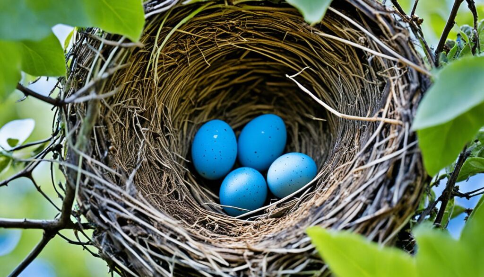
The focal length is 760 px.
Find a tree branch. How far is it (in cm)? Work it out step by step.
Position in the image: (451, 185)
Edge pixels: (436, 223), (465, 147)
Size in pixels = √((465 − 436)² + (223 − 147)²) = 81 px
Physical size ≈ 3.5 cm
Distance from the camera = focal length × physical size / size in pixels = 760 × 3.5 / 81 = 32.8 cm
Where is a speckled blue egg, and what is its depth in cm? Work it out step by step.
Position in the image: (214, 149)
Edge pixels: (210, 179), (218, 119)
Size in pixels = √((218 − 210)² + (179 − 119)²) = 61 px
Physical size ≈ 3.2 cm
Distance from the camera = focal length × physical size / size in pixels = 760 × 3.2 / 61 = 39.9 cm
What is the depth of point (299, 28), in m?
0.370
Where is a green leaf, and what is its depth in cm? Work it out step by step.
Position in the image: (43, 57)
Edge pixels: (20, 51), (64, 62)
Size in pixels = √((64 − 20)² + (62 − 51)²) = 45 px
Physical size ≈ 1.9 cm
Distance from the camera = focal length × physical size / size in pixels = 760 × 1.9 / 45 = 32.1 cm
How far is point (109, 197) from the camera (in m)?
0.320
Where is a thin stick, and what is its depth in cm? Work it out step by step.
Position in the image: (337, 112)
Edge pixels: (285, 76), (401, 124)
Size in pixels = √((401 − 285)² + (124 − 76)²) = 126 px
Physical size ≈ 5.5 cm
Distance from the camera = focal length × physical size / size in pixels = 760 × 5.5 / 126 = 33.2 cm
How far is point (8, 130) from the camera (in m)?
0.349
